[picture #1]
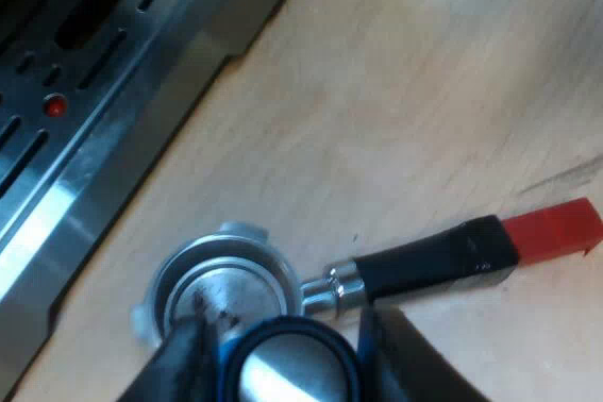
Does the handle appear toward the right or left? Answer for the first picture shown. right
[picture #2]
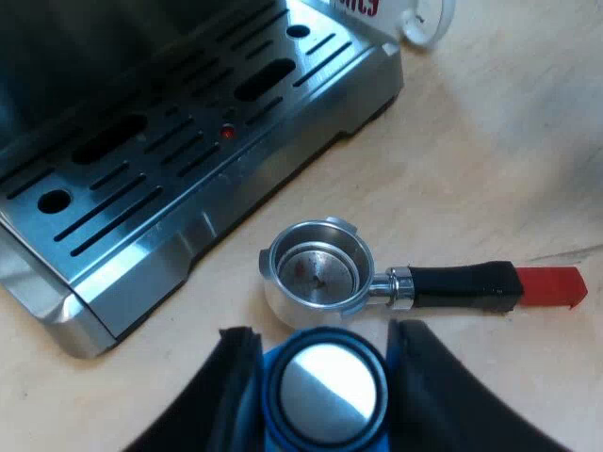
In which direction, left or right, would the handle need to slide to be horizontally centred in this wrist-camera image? left
